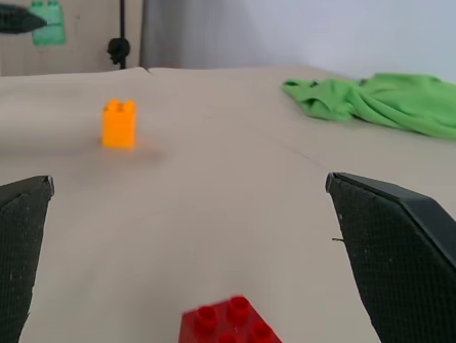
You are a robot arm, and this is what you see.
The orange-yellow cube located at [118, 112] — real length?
49mm
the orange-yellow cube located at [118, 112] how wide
33mm
